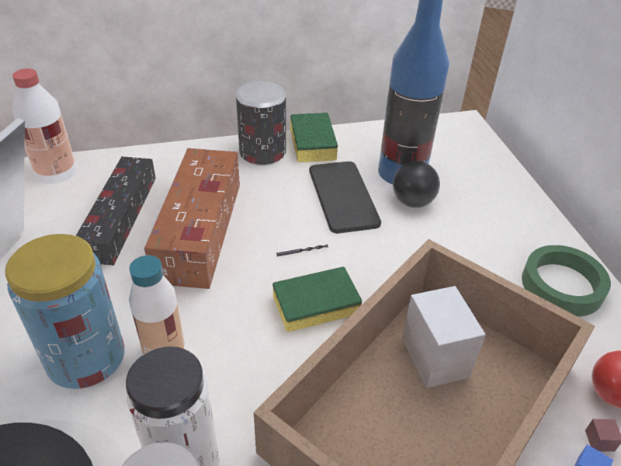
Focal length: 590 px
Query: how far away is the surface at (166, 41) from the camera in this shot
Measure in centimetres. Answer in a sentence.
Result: The scene depth at the surface at (166, 41) is 92.7 centimetres.
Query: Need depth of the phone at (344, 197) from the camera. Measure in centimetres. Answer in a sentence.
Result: In this image, the depth of the phone at (344, 197) is roughly 85.9 centimetres.
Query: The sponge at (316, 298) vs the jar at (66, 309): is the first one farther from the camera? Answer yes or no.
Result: Yes
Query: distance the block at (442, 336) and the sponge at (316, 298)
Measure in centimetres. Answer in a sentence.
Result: Going straight from the block at (442, 336) to the sponge at (316, 298) covers 16.4 centimetres.
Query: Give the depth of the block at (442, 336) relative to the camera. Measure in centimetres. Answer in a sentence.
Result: Along the camera's viewing axis, the block at (442, 336) is 59.0 centimetres out.
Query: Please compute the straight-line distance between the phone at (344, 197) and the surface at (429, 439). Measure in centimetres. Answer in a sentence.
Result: From the phone at (344, 197) to the surface at (429, 439) it is 37.8 centimetres.
